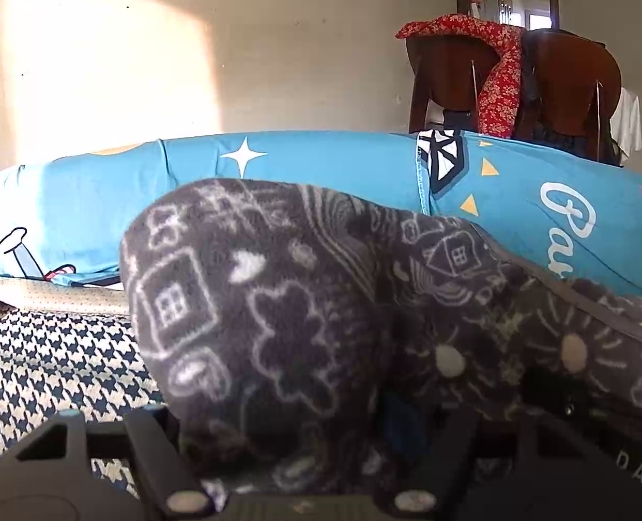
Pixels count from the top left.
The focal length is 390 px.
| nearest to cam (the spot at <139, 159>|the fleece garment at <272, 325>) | the fleece garment at <272, 325> |
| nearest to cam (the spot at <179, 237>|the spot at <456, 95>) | the spot at <179, 237> |
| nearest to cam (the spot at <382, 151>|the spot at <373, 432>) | the spot at <373, 432> |
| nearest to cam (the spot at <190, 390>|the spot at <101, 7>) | the spot at <190, 390> |
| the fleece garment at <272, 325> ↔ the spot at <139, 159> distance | 370 millimeters |
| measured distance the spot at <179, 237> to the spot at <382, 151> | 307 millimeters |
